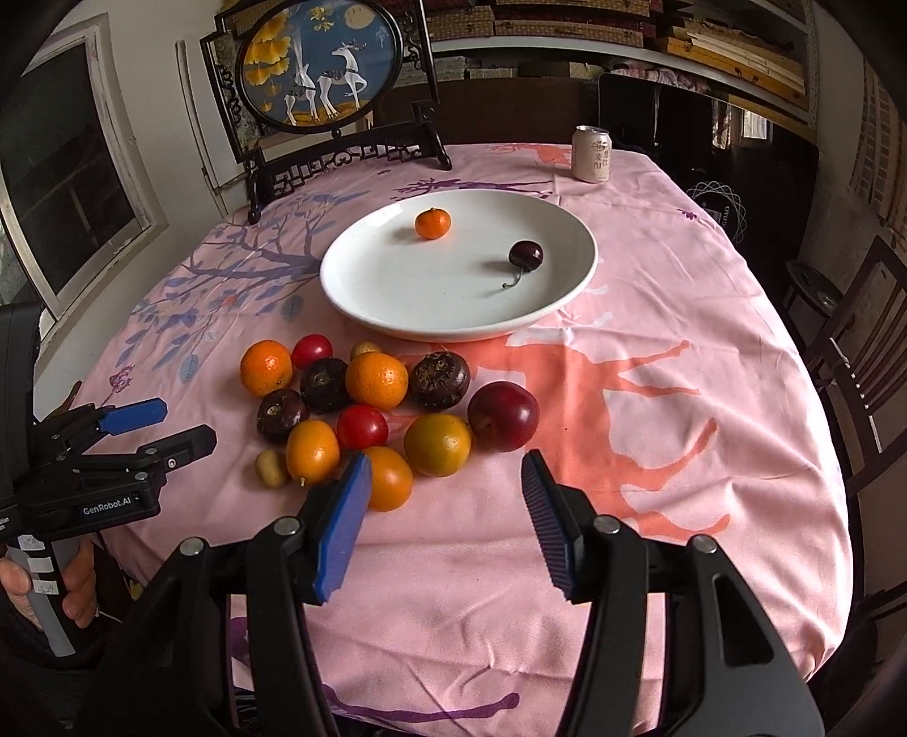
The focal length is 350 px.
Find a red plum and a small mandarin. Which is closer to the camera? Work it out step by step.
Red plum: pixel (503, 415), depth ≈ 18.3 cm
Small mandarin: pixel (432, 223), depth ≈ 34.2 cm
Depths: 18.3 < 34.2
Answer: red plum
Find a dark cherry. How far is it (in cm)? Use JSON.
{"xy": [526, 254], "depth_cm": 29.3}
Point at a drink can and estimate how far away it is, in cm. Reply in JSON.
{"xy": [591, 153], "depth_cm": 43.0}
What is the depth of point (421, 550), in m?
0.156
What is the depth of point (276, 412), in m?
0.220
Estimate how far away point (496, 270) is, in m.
0.310
